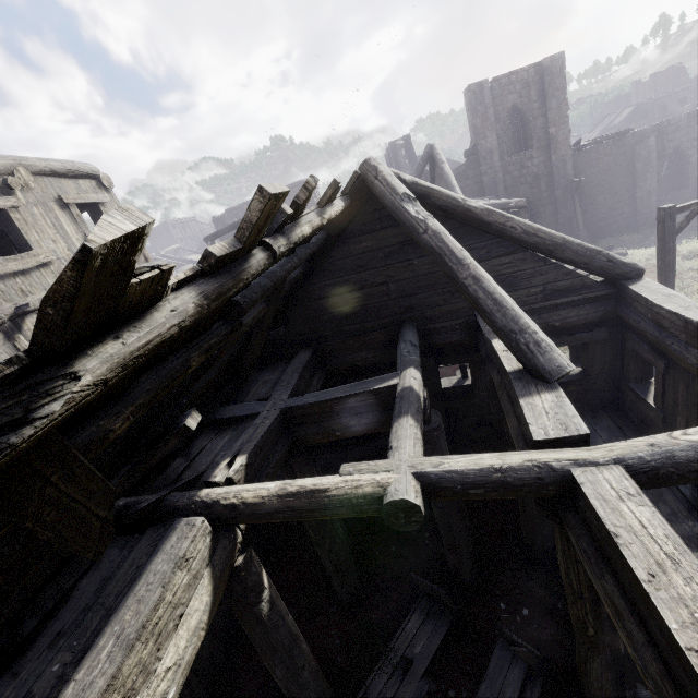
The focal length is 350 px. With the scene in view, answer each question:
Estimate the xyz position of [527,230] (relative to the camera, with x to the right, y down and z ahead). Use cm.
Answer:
(321, -213, 628)

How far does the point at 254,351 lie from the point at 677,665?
5253mm

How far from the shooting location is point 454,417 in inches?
341

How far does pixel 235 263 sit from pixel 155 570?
2.95m

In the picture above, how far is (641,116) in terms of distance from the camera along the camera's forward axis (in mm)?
46281

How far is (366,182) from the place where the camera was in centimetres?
612

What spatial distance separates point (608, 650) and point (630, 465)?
3018 mm

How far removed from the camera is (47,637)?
3.08 m

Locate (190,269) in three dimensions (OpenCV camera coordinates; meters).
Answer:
(-1.03, -0.52, 2.28)

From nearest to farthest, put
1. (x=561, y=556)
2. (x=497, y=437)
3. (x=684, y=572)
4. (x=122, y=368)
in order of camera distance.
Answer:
(x=122, y=368)
(x=684, y=572)
(x=561, y=556)
(x=497, y=437)

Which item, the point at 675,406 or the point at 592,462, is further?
the point at 675,406

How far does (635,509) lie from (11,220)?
1125 centimetres

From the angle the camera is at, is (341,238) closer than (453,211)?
No

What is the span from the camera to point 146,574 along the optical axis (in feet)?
10.7

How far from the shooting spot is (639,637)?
7.54ft

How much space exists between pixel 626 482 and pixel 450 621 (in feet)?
17.3

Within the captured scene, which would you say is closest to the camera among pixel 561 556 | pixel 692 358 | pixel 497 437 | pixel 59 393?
pixel 59 393

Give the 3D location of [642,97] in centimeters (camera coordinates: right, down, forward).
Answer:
(6132, -5245, 7281)

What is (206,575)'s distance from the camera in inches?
142

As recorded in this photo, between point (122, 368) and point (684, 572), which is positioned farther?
point (684, 572)

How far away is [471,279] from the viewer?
484 cm

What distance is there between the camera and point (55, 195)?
8.45m

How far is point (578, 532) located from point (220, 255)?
12.1 feet
